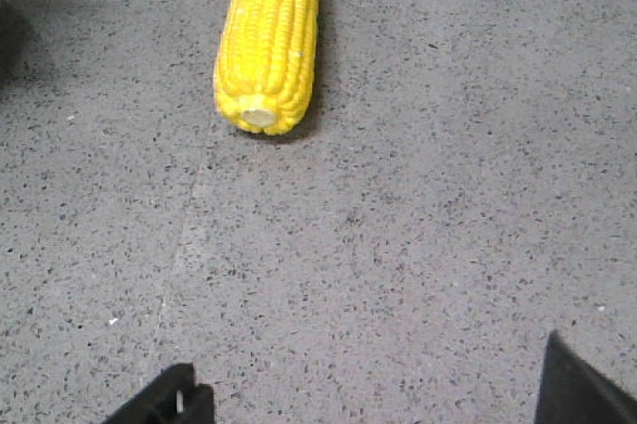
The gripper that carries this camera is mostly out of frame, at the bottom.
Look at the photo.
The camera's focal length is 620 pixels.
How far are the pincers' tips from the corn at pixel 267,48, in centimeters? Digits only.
23.9

